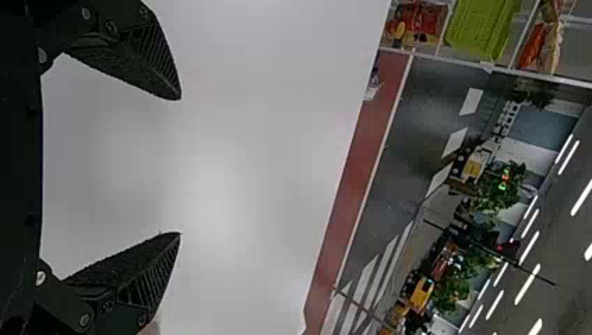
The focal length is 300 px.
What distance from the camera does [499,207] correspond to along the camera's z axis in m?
8.264

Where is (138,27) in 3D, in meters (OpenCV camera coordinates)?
(-0.075, -0.066, 0.142)

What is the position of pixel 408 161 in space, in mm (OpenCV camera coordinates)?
(1584, -70, 4266)

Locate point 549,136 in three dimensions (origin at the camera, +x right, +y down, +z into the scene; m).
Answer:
(7.937, -0.944, 9.380)

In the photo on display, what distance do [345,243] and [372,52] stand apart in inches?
124.41

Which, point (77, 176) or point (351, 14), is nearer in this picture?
point (77, 176)

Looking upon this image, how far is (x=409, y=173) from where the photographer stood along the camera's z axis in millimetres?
4587

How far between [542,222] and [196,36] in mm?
10609

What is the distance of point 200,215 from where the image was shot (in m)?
0.337

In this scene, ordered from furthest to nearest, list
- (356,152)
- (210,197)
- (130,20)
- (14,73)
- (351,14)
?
(356,152) → (351,14) → (210,197) → (130,20) → (14,73)

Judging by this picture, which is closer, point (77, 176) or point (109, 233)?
point (77, 176)

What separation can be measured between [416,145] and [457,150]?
3853 millimetres

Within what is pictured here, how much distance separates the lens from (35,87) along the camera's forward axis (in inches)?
3.52

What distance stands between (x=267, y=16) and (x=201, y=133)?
135 millimetres

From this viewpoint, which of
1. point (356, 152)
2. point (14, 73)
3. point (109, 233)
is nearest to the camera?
point (14, 73)

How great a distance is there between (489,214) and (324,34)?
10293 mm

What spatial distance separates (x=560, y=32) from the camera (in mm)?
1041

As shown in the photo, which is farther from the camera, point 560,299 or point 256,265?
point 560,299

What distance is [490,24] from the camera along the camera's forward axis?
1.159 metres

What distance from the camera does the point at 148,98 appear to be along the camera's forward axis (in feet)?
0.795

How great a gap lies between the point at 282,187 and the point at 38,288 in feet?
1.169

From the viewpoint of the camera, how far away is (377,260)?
16.639 feet

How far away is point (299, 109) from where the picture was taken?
0.405m
